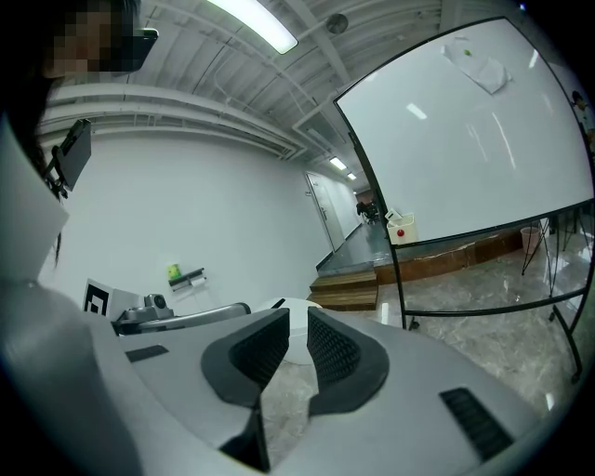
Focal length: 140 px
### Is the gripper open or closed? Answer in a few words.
Partly open, with a narrow gap

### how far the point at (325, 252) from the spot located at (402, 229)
2.41 m

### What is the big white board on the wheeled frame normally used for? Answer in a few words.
Writing and drawing with markers

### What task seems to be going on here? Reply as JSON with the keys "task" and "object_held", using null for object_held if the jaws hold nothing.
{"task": "unclear; the gripper is facing a room with a whiteboard and is not handling anything", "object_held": null}

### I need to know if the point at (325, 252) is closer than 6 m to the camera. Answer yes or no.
yes

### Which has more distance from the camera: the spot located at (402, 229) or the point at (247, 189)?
the point at (247, 189)

